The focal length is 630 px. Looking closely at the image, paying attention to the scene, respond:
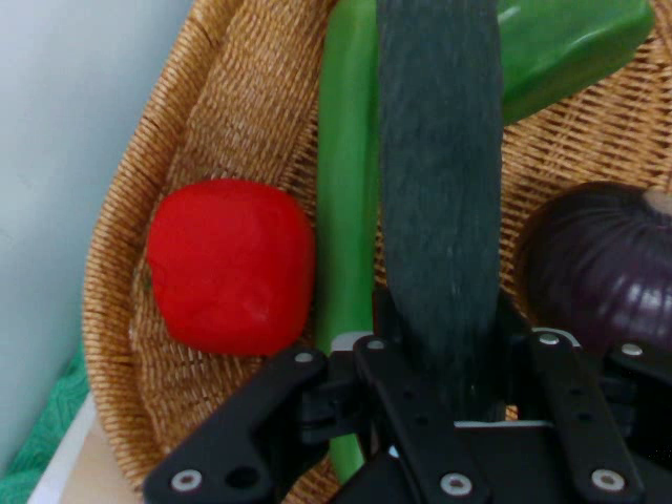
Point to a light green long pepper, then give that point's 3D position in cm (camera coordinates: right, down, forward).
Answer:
(348, 190), at (0.5, -2.8, 29.1)

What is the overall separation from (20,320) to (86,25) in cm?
15.9

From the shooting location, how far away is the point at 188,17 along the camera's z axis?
0.293 metres

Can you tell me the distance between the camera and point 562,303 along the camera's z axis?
0.233 metres

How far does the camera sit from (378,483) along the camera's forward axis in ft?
0.340

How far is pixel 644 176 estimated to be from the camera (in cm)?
30.2

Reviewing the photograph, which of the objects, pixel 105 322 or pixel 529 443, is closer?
pixel 529 443

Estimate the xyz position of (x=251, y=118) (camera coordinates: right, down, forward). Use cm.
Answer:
(-4.2, -6.6, 31.4)

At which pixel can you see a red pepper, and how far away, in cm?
(231,264), 26.2 cm

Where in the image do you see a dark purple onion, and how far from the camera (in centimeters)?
[605, 269], 22.6 centimeters

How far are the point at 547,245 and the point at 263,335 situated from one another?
0.121 metres

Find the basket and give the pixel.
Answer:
[243, 96]

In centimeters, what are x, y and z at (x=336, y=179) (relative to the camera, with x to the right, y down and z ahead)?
(0.0, -3.3, 29.3)

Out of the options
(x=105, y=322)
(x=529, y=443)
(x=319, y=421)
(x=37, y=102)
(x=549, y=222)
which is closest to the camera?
(x=529, y=443)

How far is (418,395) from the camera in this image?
0.393 ft

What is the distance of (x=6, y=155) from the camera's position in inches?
12.74

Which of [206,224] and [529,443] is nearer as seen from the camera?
[529,443]

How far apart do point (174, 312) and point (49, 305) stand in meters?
0.103

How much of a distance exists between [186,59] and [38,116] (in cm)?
9.2

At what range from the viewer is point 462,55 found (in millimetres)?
154

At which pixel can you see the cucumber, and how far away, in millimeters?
[438,179], 157 millimeters

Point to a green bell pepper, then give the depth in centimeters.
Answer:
[573, 48], 26.0 centimeters

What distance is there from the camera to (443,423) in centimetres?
11.0
